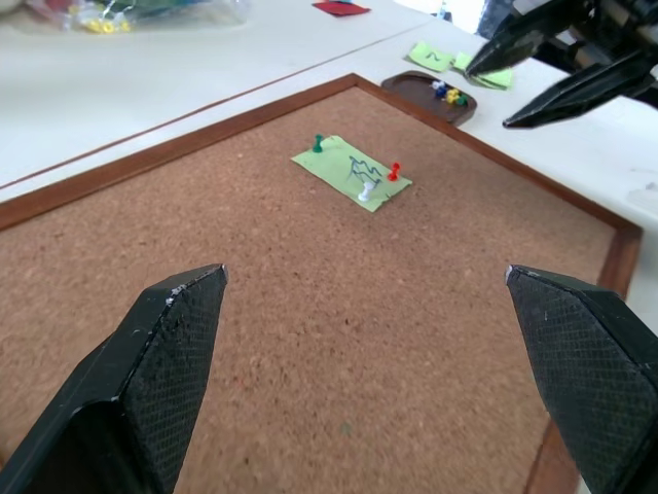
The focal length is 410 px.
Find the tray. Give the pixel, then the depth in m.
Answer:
[430,96], 0.423 m

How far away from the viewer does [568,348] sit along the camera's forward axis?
0.078 meters

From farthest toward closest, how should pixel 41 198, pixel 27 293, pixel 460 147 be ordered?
pixel 460 147, pixel 41 198, pixel 27 293

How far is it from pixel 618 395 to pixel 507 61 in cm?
23.6

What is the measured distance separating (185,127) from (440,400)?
0.255m

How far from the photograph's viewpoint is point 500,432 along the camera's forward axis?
18.2 cm

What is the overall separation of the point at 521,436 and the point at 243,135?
257mm

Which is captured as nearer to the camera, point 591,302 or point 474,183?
point 591,302

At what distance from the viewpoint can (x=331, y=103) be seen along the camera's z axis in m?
0.364

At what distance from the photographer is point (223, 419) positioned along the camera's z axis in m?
0.163

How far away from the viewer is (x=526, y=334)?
0.314 feet

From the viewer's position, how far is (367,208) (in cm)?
27.1

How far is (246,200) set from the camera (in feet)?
0.832

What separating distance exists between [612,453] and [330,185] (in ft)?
0.763

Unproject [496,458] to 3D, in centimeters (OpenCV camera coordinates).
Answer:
(7.2, 9.2, 17.3)

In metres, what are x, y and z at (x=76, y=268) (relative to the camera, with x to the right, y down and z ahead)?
(-0.123, 0.011, 0.197)

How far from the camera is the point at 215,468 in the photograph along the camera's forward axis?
0.493ft

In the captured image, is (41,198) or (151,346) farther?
(41,198)
